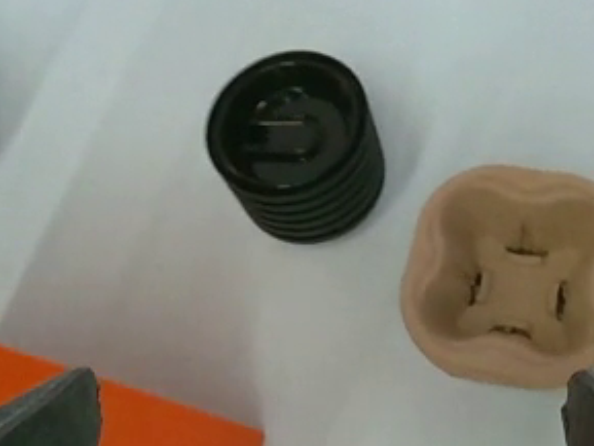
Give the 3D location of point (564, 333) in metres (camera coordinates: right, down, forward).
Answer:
(0.135, 0.056, 0.398)

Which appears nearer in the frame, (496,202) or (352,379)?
(496,202)

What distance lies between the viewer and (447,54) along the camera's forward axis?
1.673ft

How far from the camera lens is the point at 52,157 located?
1.877ft

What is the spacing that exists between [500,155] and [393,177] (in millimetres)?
64

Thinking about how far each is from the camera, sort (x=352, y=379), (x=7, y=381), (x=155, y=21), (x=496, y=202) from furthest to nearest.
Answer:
1. (x=155, y=21)
2. (x=352, y=379)
3. (x=496, y=202)
4. (x=7, y=381)

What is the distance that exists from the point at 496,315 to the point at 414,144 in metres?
0.127

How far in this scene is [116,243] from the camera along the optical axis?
0.530 m

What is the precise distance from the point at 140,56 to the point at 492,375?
347mm

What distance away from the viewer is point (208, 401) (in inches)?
18.47

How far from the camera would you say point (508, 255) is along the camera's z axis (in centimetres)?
42.4

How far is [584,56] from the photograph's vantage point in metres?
0.482

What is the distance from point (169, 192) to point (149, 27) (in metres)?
0.133

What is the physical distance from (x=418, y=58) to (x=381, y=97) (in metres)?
0.034

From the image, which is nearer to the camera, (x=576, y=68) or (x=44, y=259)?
(x=576, y=68)

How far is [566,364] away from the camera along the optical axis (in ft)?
1.171

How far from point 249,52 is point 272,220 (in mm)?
155

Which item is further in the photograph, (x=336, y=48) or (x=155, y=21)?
(x=155, y=21)

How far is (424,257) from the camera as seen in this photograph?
39.7cm

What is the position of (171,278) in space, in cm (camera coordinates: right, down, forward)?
(-7.8, 3.5, 50.7)

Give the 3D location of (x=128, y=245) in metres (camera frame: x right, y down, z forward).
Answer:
(-0.108, 0.015, 0.526)

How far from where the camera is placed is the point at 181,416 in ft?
1.164

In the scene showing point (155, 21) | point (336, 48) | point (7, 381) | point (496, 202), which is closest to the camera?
point (7, 381)
